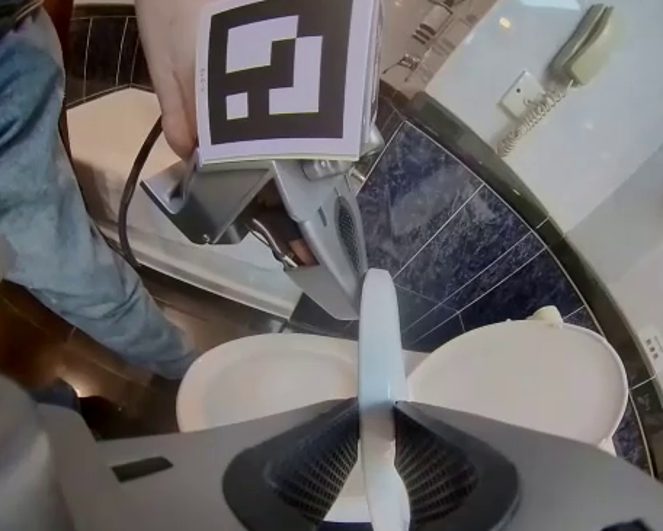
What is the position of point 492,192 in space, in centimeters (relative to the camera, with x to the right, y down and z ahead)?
(37.1, -18.6, 42.7)

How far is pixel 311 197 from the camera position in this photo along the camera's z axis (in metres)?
0.110

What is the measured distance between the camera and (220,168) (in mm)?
84

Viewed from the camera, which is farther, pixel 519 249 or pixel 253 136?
pixel 519 249

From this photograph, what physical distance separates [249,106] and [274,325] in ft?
3.096

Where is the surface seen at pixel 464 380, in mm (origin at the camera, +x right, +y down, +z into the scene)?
(276, 244, 370)

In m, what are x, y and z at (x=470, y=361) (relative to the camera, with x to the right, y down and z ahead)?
(0.293, 0.205, 0.381)

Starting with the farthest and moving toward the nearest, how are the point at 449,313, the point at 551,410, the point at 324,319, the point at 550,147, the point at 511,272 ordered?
the point at 324,319
the point at 449,313
the point at 511,272
the point at 550,147
the point at 551,410

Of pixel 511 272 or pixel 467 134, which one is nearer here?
pixel 467 134

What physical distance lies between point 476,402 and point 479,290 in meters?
0.451

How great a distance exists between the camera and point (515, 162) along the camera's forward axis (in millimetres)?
366

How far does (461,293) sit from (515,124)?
55.0 cm

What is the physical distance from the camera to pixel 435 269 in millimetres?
627

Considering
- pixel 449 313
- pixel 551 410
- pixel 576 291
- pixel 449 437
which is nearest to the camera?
pixel 449 437

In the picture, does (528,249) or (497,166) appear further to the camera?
(528,249)

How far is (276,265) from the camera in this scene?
0.759 meters

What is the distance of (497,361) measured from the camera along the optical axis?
1.082ft

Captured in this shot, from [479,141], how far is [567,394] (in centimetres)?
51.2

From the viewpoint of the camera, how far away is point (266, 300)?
905mm

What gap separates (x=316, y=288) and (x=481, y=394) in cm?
42.3

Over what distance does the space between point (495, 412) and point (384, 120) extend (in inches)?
24.52

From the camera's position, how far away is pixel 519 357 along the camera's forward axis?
297mm

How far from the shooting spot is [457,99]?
326 mm
